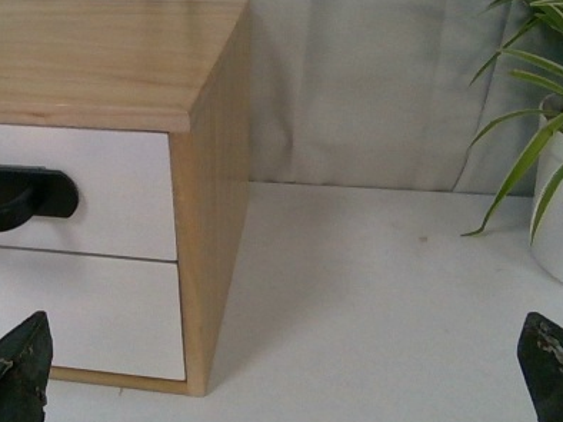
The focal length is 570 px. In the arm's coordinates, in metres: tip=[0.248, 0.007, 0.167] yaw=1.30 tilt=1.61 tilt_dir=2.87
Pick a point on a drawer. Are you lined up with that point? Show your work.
Drawer: pixel (117, 170)
Spot straight below the gripper: below the picture
Gap right in the picture ~ -0.066 m
Gap up in the picture ~ 0.190 m
Picture right, in the arm's axes = (cos(yaw), sin(yaw)) = (cos(1.30), sin(1.30)) = (0.267, 0.964)
Picture up, in the arm's axes = (-sin(yaw), cos(yaw)) = (-0.964, 0.267)
Move = gap right * picture right + gap up * picture up = -0.066 * (0.267, 0.964) + 0.190 * (-0.964, 0.267) = (-0.201, -0.013) m
New position = tip + move = (0.248, 0.007) + (-0.201, -0.013) = (0.047, -0.006) m
Distance to move = sqrt((-0.201)**2 + (-0.013)**2) = 0.201 m
Lined up (within 0.02 m)? 0.201 >= 0.02, so no
